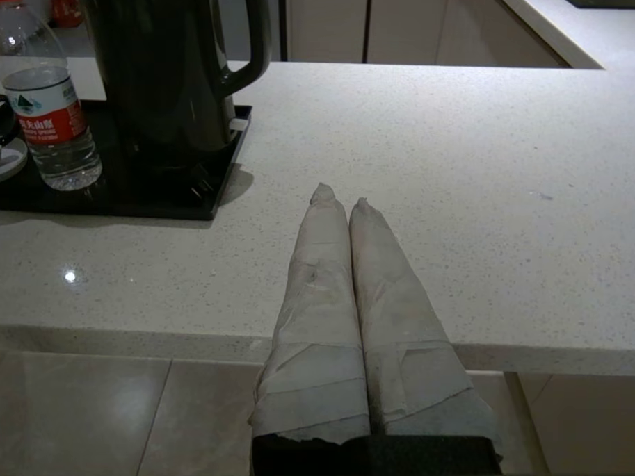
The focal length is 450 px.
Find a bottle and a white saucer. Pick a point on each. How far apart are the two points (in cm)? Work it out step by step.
Bottle: at (23, 44), depth ≈ 39.9 cm
White saucer: at (14, 151), depth ≈ 49.1 cm
Offset in the image plane ≈ 10.4 cm
Depth offset = 49.1 - 39.9 = 9.2 cm
Total distance = sqrt(offset in the image plane^2 + depth offset^2) = sqrt(10.4^2 + 9.2^2) = 13.9 cm
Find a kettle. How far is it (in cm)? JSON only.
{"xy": [172, 82], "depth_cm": 44.2}
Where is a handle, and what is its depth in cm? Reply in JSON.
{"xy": [237, 80], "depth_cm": 47.8}
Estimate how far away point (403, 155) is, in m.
0.544
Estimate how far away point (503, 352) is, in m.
0.353
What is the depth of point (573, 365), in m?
0.360
